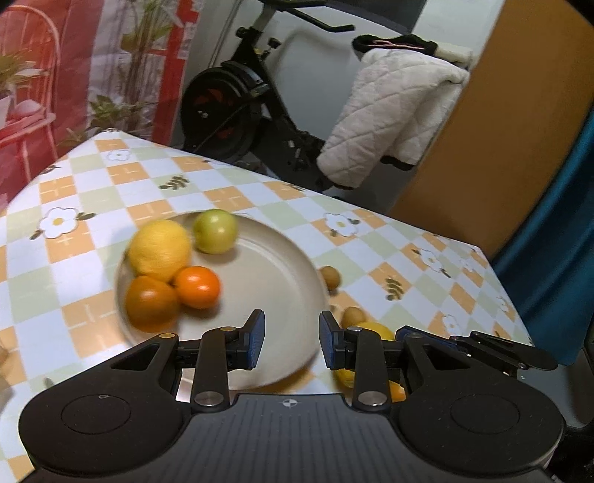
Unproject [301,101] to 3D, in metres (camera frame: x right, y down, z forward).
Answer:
(0.054, -0.730, 1.213)

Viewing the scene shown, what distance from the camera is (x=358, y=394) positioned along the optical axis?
0.062 meters

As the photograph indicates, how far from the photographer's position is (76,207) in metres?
0.259

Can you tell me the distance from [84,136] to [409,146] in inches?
39.02

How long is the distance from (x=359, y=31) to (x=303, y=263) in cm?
116.7

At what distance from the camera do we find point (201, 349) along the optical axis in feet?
0.291

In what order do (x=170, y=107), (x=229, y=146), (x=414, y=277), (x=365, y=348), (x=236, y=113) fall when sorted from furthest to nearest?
(x=229, y=146) → (x=236, y=113) → (x=170, y=107) → (x=414, y=277) → (x=365, y=348)

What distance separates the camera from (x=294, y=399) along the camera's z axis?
6.1cm

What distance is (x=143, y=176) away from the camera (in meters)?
0.345

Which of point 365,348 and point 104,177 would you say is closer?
point 365,348

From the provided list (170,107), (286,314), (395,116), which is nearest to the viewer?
(286,314)

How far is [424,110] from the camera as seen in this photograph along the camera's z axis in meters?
0.666

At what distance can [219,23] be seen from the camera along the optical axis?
1.036 metres

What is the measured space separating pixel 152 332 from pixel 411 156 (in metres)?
0.814

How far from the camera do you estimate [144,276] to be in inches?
7.66

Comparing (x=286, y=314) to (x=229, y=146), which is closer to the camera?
(x=286, y=314)

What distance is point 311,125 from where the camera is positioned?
1256mm

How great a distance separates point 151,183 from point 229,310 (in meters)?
0.222

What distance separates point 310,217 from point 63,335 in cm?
34.9

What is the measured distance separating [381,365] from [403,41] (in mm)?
1030

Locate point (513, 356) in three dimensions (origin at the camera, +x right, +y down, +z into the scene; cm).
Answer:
(17.1, 8.0, 14.9)

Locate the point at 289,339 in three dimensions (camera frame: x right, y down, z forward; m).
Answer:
(-0.001, 0.077, 0.237)

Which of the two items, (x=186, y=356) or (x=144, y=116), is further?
(x=144, y=116)
